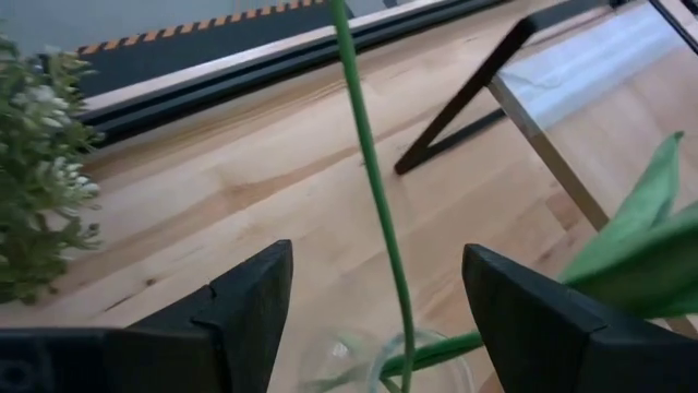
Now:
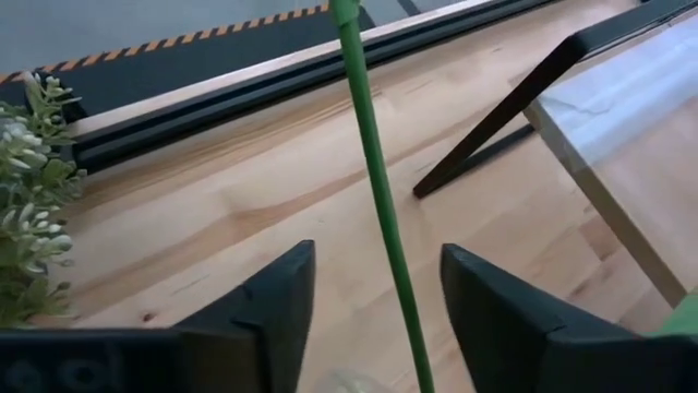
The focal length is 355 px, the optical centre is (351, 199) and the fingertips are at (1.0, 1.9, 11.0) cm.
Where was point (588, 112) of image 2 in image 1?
[542, 87]
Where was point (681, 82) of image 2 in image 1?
[623, 62]
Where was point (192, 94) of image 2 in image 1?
[185, 78]
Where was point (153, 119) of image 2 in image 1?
[147, 101]
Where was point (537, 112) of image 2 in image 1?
[498, 86]
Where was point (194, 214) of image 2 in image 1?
[190, 189]
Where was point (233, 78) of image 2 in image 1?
[224, 62]
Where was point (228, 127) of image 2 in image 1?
[220, 108]
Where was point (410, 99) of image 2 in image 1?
[391, 84]
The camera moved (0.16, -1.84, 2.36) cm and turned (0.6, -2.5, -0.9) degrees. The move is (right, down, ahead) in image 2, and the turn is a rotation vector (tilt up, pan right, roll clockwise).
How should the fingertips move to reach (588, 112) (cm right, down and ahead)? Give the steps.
In image 1: (542, 87)
Lens distortion: small
Without the rotation = (542, 87) rotated by (-0.6, 2.5, 0.9) degrees = (564, 92)
Disparity in x = 564 - 588 = -24 px
Pixels from centre = 564 - 351 = 213 px
Depth = (focal length * move right - pixels from centre * move ahead) / disparity = (355 * 0.16 - 213 * 2.36) / (-24) = (56.8 - 502.68) / (-24) = -445.88 / (-24) = 18.6 cm
Right of the camera: about 12.6 cm
Down from the camera: about -4.6 cm
From the fingertips = (right, down, depth) - fingertips = (12.6, -4.6, 18.6) - (1.0, 1.9, 11.0) = (11.6, -6.5, 7.6) cm
Would the fingertips close on that exact spot? no
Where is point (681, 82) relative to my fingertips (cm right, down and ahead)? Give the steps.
In image 1: (623, 62)
Lens distortion: small
Without the rotation = (623, 62) rotated by (-0.6, 2.5, 0.9) degrees = (649, 66)
Disparity in x = 649 - 681 = -32 px
Pixels from centre = 649 - 351 = 298 px
Depth = (focal length * move right - pixels from centre * move ahead) / disparity = (355 * 0.16 - 298 * 2.36) / (-32) = (56.8 - 703.28) / (-32) = -646.48 / (-32) = 20.2 cm
Right of the camera: about 19.0 cm
Down from the camera: about -6.7 cm
From the fingertips = (right, down, depth) - fingertips = (19.0, -6.7, 20.2) - (1.0, 1.9, 11.0) = (18.0, -8.6, 9.2) cm
Would the fingertips close on that exact spot? no
